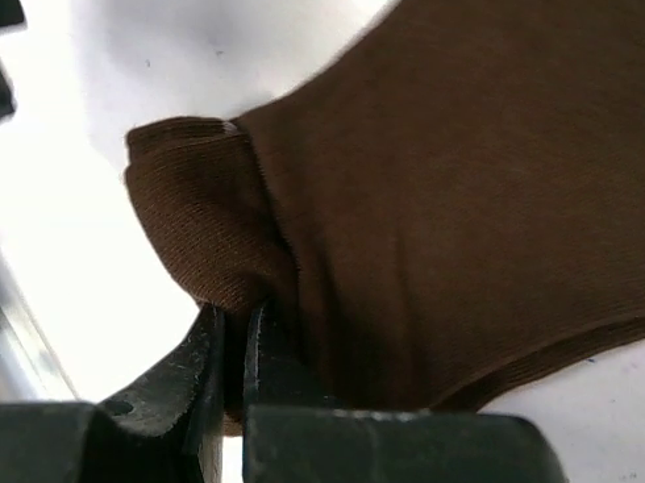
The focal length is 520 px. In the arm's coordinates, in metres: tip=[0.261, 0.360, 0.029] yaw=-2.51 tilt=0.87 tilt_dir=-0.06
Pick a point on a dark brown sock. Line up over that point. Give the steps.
Dark brown sock: at (450, 208)
Going straight down, the gripper lands at: (259, 301)
Error right in the picture ≈ 0.054 m
Error up in the picture ≈ 0.040 m
Picture right, in the arm's axes = (cos(yaw), sin(yaw)) = (cos(-2.51), sin(-2.51)) = (-0.807, -0.590)
Picture up, in the arm's axes = (-sin(yaw), cos(yaw)) = (0.590, -0.807)
Move = error right × picture right + error up × picture up = 0.054 × (-0.807, -0.590) + 0.040 × (0.590, -0.807) = (-0.020, -0.064) m
Target = tip + move = (0.261, 0.360) + (-0.020, -0.064) = (0.241, 0.296) m
Distance to move = √((-0.020)² + (-0.064)²) = 0.067 m
Lined up before moving (within 0.02 m)? 0.067 ≥ 0.02, so no
